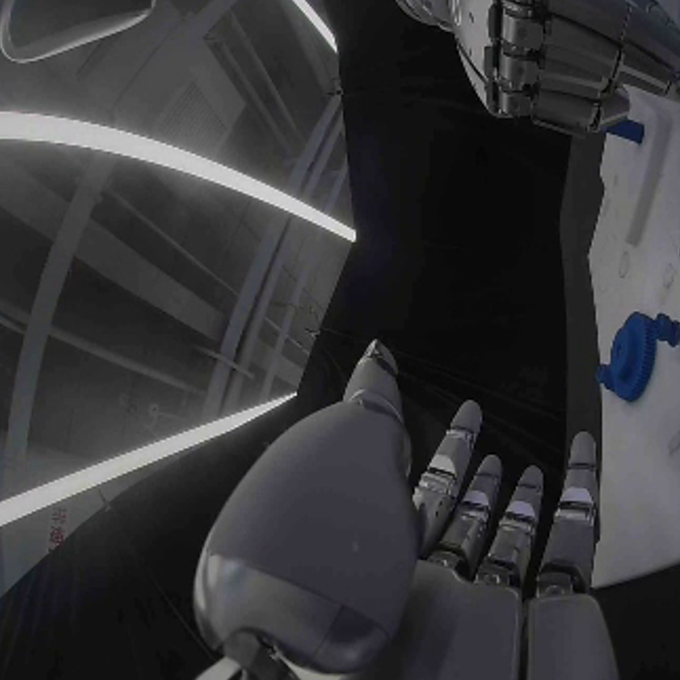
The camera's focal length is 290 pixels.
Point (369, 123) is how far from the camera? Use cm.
133.8 centimeters
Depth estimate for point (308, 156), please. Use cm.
278.3 centimeters
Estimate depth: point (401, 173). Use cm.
141.7 centimeters
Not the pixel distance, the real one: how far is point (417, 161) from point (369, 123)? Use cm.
29.3 centimeters
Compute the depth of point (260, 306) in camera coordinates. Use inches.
97.8 inches
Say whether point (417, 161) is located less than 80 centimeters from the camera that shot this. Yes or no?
No
